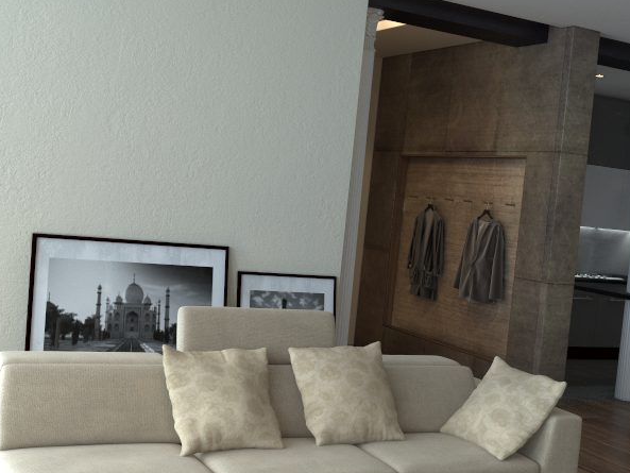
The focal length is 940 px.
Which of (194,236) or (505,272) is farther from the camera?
(505,272)

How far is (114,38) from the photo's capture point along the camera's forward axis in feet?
18.2

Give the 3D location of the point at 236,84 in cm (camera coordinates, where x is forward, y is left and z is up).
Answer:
(591, 49, 95)

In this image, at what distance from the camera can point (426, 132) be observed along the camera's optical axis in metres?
8.81

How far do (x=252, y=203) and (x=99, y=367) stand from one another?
211cm

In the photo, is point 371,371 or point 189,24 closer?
point 371,371

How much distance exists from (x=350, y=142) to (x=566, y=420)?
8.43ft

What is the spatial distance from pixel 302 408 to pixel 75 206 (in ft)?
6.53

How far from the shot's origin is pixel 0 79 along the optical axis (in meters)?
5.31

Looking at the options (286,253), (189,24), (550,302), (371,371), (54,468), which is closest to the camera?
(54,468)

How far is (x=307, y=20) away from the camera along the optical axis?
20.0 ft

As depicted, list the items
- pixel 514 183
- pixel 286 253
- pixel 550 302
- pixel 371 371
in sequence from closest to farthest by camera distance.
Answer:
pixel 371 371
pixel 286 253
pixel 550 302
pixel 514 183

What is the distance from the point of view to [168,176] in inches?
227

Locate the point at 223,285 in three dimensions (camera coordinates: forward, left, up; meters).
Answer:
(5.92, 0.57, -0.30)

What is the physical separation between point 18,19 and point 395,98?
4.73 meters

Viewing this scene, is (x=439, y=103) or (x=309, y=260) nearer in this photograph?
(x=309, y=260)

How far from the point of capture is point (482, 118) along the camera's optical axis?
26.3 ft

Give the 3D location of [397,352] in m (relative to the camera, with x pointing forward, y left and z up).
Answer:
(9.00, -0.79, -1.10)

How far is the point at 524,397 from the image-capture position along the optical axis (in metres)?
4.49

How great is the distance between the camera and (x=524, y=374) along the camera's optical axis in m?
4.70

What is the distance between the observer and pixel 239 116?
5.94m

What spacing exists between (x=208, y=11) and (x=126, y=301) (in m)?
1.83

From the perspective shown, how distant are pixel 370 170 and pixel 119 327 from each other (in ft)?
15.1
